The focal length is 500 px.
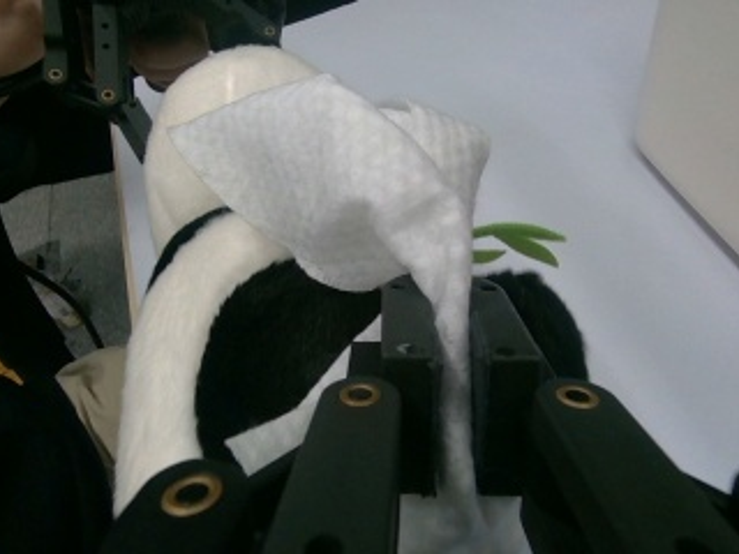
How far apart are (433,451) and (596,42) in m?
0.455

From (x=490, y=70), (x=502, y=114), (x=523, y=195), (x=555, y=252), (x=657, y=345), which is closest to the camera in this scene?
(x=657, y=345)

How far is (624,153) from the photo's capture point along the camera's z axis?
0.332 meters

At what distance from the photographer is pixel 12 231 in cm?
153.6

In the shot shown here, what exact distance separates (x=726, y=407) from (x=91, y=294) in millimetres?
1397

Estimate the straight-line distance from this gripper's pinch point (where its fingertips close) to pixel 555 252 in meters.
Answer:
0.204

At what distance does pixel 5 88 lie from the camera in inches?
13.04

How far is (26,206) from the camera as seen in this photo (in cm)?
160.9

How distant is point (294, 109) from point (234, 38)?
205mm

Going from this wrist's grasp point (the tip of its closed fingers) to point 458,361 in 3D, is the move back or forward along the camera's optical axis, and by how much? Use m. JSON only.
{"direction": "back", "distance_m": 0.021}

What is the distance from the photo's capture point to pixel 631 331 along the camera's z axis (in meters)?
0.250

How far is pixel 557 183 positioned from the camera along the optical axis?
32.6 cm

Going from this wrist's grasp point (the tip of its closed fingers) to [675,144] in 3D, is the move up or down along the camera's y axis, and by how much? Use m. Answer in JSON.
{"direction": "up", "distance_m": 0.084}

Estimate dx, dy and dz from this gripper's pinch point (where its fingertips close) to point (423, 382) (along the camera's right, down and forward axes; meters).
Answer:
(-0.005, 0.009, -0.036)

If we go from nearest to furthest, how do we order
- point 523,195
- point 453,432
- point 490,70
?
1. point 453,432
2. point 523,195
3. point 490,70

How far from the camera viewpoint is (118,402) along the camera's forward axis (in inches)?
15.18

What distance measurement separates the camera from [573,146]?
34.6 cm

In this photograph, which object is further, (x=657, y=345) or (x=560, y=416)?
(x=657, y=345)

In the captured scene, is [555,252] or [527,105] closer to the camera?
[555,252]

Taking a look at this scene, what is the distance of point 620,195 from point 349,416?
301 millimetres

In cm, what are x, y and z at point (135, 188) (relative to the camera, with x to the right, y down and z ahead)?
(-18.4, -7.0, 40.0)

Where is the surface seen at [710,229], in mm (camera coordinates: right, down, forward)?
(197, -27, 281)

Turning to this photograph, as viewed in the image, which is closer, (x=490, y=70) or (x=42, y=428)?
(x=42, y=428)

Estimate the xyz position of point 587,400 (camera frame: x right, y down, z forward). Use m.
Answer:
(0.030, 0.017, 0.068)

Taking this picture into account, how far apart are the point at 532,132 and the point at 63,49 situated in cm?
29.5

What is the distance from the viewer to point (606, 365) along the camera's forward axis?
0.793ft

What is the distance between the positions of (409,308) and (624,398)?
7.24 inches
